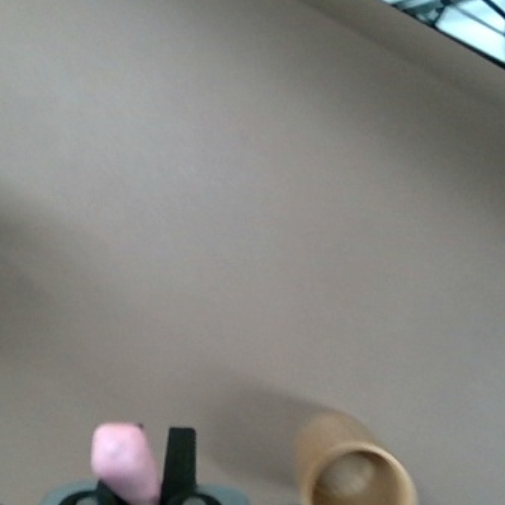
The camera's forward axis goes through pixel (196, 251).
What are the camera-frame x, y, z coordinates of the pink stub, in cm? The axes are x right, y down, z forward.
(-1.5, 4.3, 11.9)
